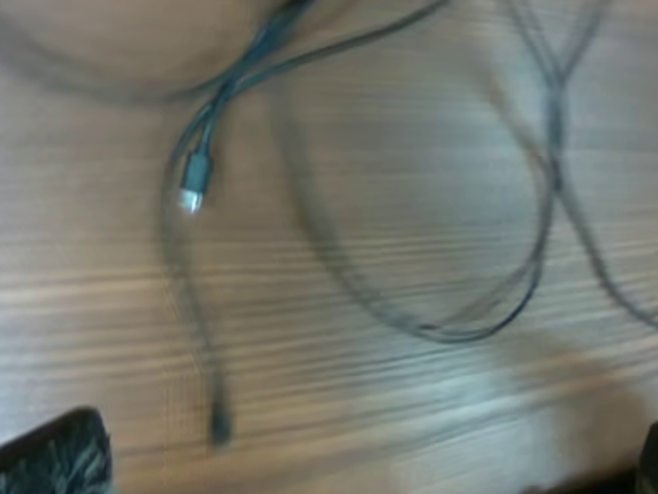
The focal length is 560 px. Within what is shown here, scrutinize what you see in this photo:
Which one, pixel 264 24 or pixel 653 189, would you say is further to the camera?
pixel 653 189

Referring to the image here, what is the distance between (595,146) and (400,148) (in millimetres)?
137

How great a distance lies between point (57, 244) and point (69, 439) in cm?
17.1

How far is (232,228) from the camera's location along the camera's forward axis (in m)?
0.26

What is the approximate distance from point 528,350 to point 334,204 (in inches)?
7.00

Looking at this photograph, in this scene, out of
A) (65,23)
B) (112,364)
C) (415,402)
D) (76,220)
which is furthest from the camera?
(415,402)

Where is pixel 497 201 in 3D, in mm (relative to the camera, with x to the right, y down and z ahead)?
(98, -26, 314)

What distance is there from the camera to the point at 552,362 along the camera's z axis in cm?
37.2

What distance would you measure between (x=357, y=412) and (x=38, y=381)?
0.535 ft

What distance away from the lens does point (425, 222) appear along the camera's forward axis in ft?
0.99

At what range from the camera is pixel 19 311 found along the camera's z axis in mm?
243

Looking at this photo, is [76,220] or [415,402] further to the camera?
[415,402]

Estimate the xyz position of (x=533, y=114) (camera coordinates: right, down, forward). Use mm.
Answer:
(116, -75, 305)

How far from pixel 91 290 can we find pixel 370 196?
0.446 feet

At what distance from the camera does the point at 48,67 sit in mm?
220

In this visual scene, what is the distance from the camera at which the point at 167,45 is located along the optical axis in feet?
0.76

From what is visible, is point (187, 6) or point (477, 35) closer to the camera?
point (187, 6)

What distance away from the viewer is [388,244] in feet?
0.97

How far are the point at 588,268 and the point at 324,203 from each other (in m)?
0.20

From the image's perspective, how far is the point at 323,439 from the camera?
32.0 cm

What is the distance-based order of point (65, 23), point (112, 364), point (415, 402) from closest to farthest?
point (65, 23) → point (112, 364) → point (415, 402)

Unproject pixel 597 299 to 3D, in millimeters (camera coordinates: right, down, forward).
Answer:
(186, 36, 369)

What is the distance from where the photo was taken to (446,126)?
11.32 inches
